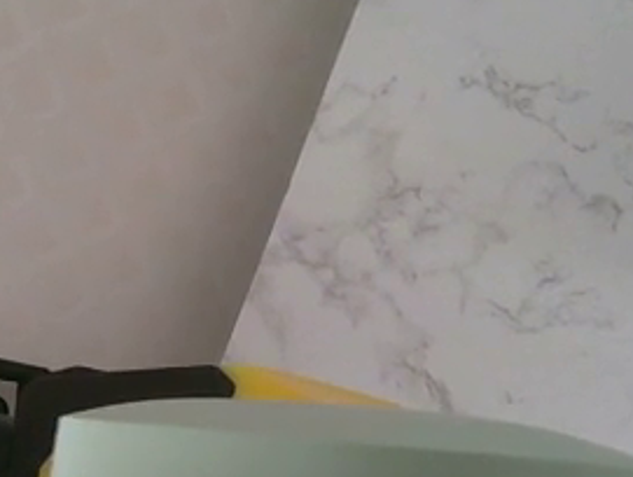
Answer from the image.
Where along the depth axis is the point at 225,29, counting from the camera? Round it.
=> ~72 centimeters
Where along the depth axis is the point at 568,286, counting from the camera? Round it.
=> ~47 centimeters
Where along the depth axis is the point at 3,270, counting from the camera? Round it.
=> ~66 centimeters
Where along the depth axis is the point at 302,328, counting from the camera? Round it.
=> ~64 centimeters
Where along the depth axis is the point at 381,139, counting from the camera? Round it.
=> ~63 centimeters
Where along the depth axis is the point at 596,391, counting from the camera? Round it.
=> ~44 centimeters
